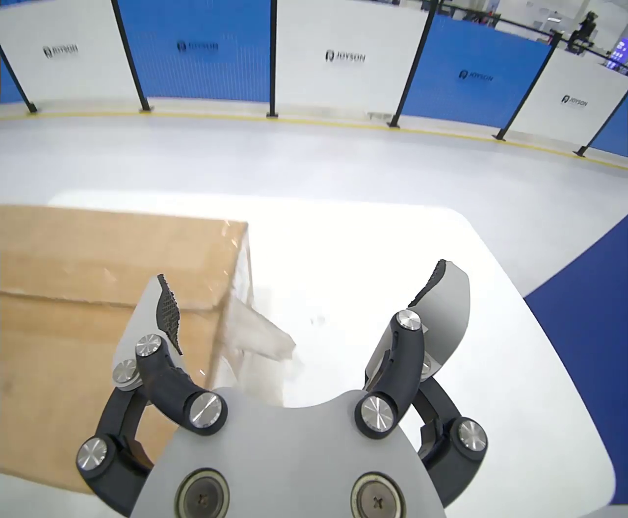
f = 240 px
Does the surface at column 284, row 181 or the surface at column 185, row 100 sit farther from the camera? the surface at column 185, row 100
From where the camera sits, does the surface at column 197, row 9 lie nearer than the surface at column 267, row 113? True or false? true
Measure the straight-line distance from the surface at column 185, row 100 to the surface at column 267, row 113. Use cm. approx. 91 centimetres
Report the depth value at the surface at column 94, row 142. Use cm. approx. 198 centimetres
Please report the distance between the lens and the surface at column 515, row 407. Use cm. approx. 31 centimetres
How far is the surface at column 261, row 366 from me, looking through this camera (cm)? approx. 33 centimetres
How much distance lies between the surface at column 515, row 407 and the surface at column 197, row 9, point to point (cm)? approx. 320 centimetres
